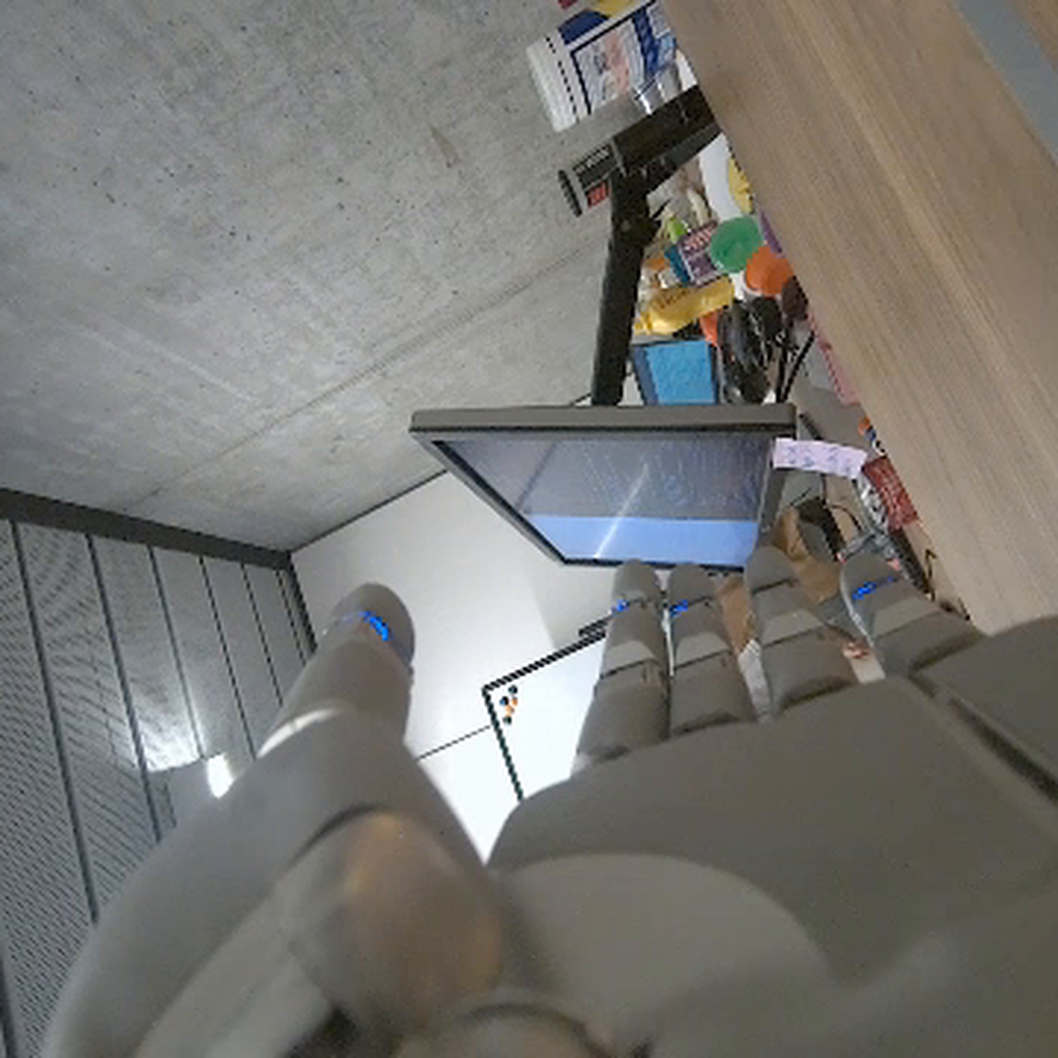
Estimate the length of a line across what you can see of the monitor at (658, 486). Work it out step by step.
Real size ≈ 35.8 cm
Edges: (468, 486), (777, 486)
Size in the image = 777 − 468 = 309 px
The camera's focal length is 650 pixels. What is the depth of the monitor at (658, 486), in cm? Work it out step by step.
Distance from the camera = focal length × real size ÷ size in the image = 650 × 35.8 ÷ 309 = 75.3 cm
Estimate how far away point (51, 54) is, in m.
0.838
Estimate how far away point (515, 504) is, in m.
0.865
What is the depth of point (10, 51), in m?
0.818
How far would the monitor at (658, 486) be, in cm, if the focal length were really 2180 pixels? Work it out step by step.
Distance from the camera = focal length × real size ÷ size in the image = 2180 × 35.8 ÷ 309 = 252.6 cm
